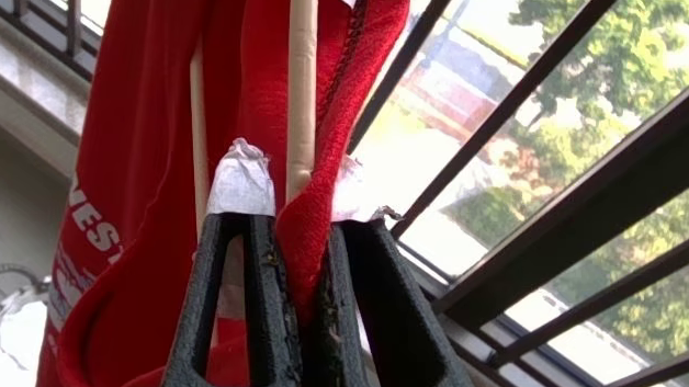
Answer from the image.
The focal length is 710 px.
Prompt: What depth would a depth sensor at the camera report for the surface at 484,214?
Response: 42.0 in

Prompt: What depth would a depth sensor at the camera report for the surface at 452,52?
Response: 36.4 in

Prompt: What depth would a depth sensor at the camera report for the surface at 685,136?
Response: 30.3 in

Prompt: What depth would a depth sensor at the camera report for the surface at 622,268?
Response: 37.6 in

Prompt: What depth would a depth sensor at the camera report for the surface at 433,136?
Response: 40.5 in

